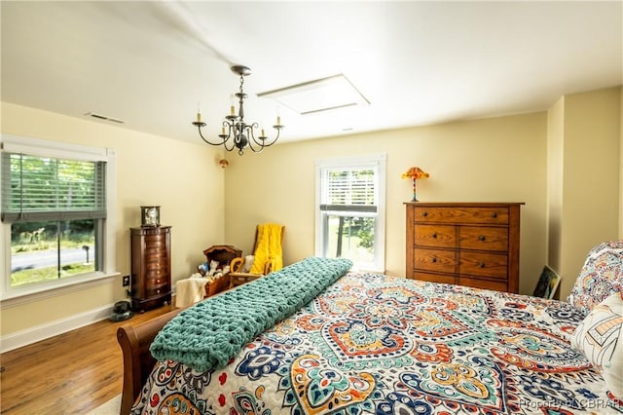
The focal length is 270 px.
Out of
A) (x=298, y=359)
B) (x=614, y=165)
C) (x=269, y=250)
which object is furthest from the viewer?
(x=269, y=250)

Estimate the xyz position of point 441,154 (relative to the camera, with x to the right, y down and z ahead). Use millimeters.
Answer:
(1564, -638, 3309)

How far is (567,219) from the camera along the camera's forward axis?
2.45 m

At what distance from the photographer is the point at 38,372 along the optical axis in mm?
2275

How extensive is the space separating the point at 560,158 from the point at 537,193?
1.68ft

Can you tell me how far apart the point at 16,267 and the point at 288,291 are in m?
3.00

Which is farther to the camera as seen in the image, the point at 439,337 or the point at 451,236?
the point at 451,236

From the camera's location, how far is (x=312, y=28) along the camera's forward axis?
153cm

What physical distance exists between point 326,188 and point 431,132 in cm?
157

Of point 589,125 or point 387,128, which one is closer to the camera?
point 589,125

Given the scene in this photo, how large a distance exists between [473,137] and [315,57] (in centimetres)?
227

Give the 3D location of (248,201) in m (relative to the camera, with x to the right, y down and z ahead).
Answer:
(-1.07, -0.11, 4.70)

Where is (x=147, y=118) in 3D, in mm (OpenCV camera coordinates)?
(-1850, -1005, 3102)

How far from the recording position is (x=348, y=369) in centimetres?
111

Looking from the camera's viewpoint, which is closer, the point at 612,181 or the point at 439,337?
the point at 439,337

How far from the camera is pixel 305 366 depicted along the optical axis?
111 centimetres

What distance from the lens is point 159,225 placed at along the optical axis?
3684 mm

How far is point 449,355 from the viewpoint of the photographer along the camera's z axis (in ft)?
3.96

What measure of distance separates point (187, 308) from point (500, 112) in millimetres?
3412

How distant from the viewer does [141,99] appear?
2.57 m

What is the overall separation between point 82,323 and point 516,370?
4067mm

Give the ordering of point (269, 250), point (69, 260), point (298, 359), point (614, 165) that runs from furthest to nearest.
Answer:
point (269, 250) > point (69, 260) > point (614, 165) > point (298, 359)

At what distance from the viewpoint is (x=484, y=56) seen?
1.81 m
